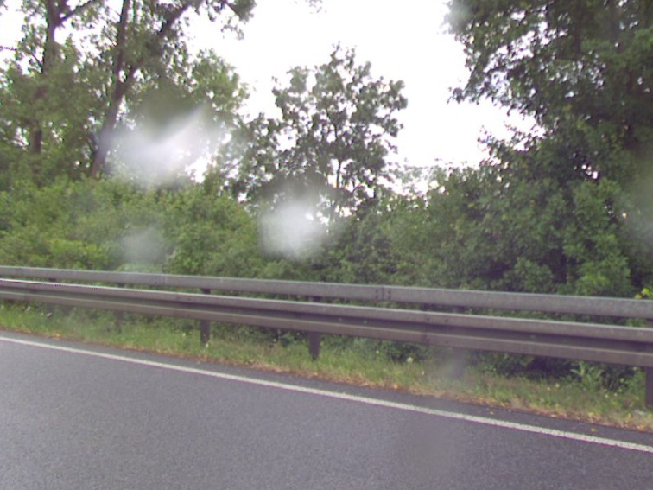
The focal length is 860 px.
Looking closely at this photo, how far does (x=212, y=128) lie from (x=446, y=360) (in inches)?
1051

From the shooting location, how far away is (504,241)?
1024cm

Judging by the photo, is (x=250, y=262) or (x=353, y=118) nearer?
(x=250, y=262)

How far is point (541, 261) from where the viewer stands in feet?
34.7

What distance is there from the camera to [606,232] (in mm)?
9146

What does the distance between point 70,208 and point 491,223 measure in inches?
415

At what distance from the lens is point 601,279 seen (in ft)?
28.4

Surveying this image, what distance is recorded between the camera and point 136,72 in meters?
35.7

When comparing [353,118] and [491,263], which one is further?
[353,118]

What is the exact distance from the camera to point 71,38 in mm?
34120

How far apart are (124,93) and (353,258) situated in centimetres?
2527

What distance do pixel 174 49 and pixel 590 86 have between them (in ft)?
95.2

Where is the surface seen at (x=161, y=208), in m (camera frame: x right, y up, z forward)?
(-3.01, 0.66, 16.04)

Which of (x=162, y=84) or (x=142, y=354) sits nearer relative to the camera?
(x=142, y=354)

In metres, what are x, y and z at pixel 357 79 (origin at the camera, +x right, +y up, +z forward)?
(1.59, 8.24, 43.78)

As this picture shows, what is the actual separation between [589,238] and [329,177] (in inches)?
1165

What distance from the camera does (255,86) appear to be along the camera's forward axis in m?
51.0

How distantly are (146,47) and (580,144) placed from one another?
27.6m

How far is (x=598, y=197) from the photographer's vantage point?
950cm

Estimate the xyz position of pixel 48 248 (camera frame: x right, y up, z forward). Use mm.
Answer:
(-5312, -58, 16877)

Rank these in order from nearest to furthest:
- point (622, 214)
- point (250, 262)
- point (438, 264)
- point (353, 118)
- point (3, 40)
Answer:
point (622, 214) → point (438, 264) → point (250, 262) → point (3, 40) → point (353, 118)

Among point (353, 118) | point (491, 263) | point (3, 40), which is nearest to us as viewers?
point (491, 263)

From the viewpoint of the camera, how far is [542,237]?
31.1 feet
